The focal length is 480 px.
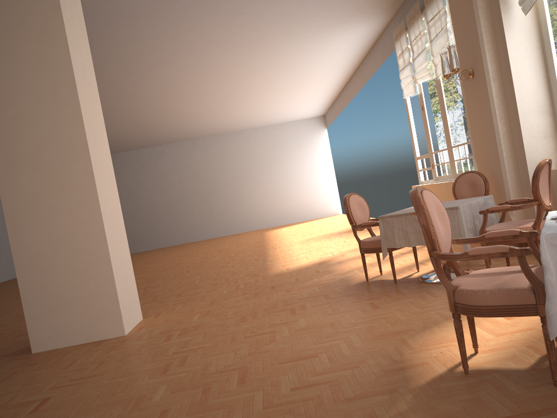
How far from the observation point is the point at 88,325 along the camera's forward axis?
4572 millimetres

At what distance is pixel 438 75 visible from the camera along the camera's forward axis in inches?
282

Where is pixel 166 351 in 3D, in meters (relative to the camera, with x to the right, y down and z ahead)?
(-0.87, 1.06, 3.74)

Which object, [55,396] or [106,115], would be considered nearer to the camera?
[55,396]

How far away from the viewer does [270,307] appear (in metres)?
4.64

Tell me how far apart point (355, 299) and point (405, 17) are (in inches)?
241

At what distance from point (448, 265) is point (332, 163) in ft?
49.3

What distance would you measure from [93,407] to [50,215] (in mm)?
2309

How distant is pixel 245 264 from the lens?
8.41m

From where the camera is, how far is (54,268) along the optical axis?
14.9ft

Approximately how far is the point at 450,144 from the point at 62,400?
6258mm

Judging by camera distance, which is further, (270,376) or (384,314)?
(384,314)

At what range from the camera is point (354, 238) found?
9.36 m

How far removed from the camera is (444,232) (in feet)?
8.07

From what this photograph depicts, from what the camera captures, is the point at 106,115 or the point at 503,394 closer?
the point at 503,394

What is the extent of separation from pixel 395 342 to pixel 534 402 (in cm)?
107

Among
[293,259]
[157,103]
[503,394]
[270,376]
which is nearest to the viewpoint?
[503,394]

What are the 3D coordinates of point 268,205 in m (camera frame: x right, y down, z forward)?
(-0.38, -0.38, 19.24)

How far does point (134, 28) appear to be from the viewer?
7405 millimetres

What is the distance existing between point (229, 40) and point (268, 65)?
7.07ft

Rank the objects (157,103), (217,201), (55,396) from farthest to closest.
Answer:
(217,201) → (157,103) → (55,396)

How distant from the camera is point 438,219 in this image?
8.05 feet

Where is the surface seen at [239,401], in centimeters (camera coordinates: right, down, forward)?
(-20, 97, 251)
